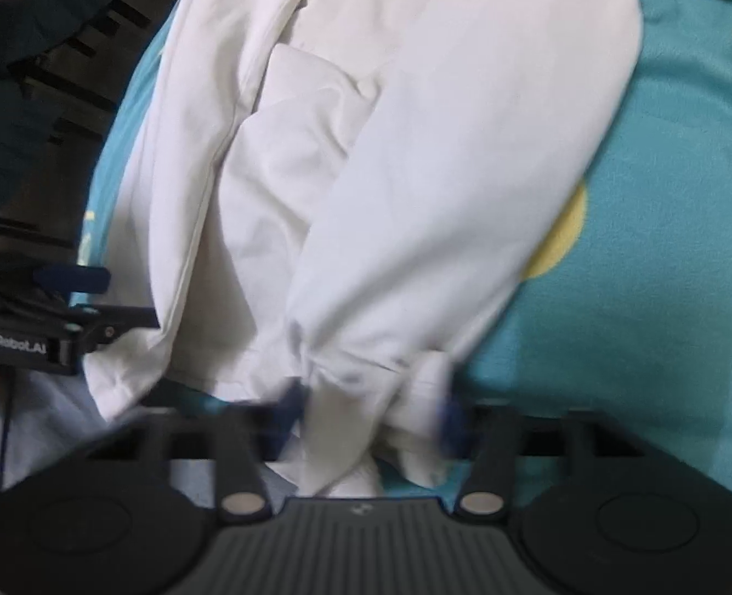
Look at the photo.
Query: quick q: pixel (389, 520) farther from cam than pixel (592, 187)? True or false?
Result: False
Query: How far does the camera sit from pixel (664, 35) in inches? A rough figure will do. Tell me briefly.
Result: That's 5 inches.
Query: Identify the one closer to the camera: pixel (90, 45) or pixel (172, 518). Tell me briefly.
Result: pixel (172, 518)
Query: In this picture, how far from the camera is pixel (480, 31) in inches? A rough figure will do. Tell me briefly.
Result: Somewhere near 5 inches.
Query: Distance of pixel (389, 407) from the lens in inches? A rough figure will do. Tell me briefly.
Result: 5 inches from the camera.
